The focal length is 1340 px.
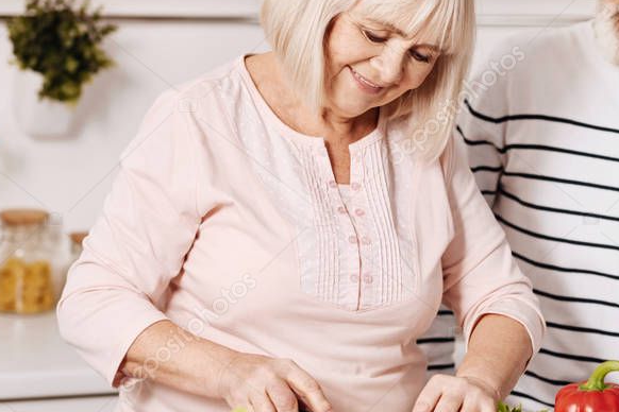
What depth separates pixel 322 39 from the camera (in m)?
1.53

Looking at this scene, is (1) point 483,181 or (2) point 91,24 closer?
(1) point 483,181

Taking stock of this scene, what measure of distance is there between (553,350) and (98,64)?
42.7 inches

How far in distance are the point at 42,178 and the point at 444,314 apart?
1038mm

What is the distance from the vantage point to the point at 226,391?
145 cm

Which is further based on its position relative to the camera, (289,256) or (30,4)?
(30,4)

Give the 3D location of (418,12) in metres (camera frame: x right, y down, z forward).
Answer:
(0.12, -0.22, 1.49)

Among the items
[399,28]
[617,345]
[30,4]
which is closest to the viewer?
[399,28]

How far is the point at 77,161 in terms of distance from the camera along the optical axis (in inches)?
105

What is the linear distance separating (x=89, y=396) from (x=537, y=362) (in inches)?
30.3

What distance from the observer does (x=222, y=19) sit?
8.71 feet

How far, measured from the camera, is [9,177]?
8.59 feet

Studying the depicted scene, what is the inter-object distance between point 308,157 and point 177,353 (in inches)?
11.3

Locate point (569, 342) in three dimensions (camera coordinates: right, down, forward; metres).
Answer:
(0.37, 0.19, 1.87)

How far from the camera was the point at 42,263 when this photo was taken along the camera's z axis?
8.30 feet

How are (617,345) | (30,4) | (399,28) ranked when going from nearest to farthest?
(399,28), (617,345), (30,4)

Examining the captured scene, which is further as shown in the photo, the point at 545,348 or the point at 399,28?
the point at 545,348

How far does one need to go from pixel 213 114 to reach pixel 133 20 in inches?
43.3

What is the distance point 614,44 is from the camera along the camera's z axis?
185cm

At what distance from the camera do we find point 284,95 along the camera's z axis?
1629mm

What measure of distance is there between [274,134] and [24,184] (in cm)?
115

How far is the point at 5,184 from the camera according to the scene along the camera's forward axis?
103 inches

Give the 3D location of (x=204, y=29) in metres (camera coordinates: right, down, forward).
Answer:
(-0.21, -0.35, 2.66)
